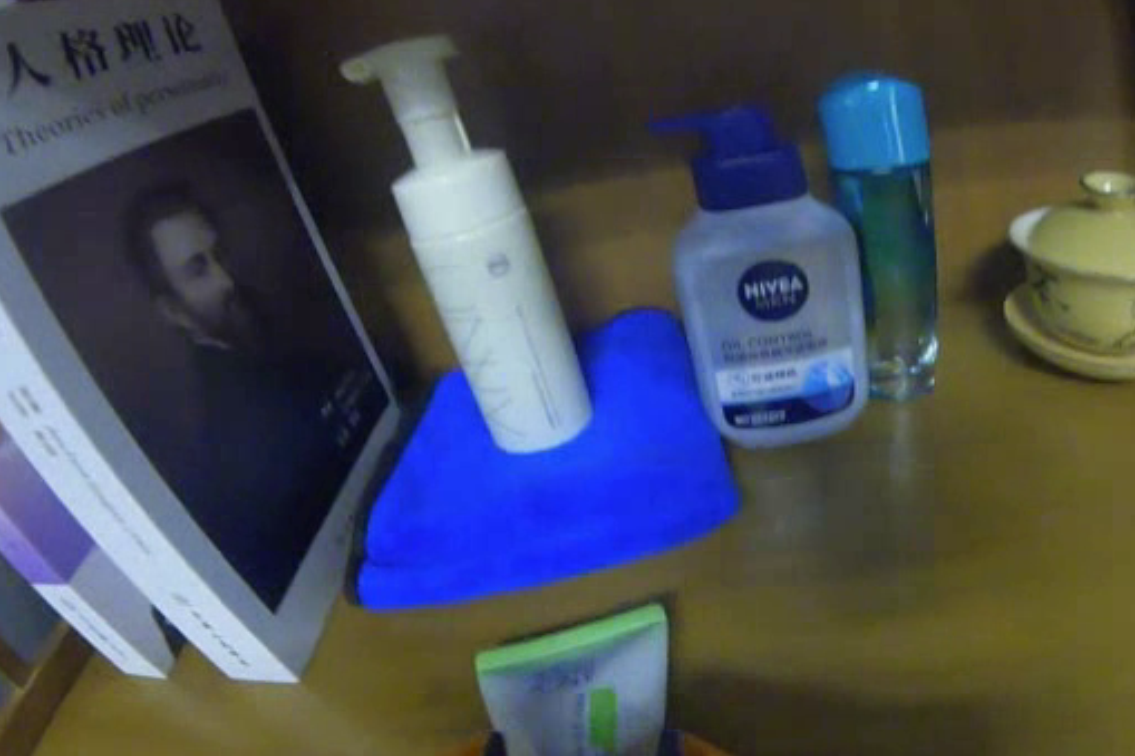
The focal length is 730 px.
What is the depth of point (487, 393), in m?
0.267
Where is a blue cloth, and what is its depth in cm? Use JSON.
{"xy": [493, 522], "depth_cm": 23.7}
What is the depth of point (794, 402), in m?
0.247
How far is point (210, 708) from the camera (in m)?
0.221
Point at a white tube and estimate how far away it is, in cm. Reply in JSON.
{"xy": [571, 685], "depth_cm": 18.6}
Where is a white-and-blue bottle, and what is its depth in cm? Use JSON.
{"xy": [770, 284], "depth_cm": 21.6}
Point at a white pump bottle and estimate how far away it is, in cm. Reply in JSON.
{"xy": [462, 210], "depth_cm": 22.9}
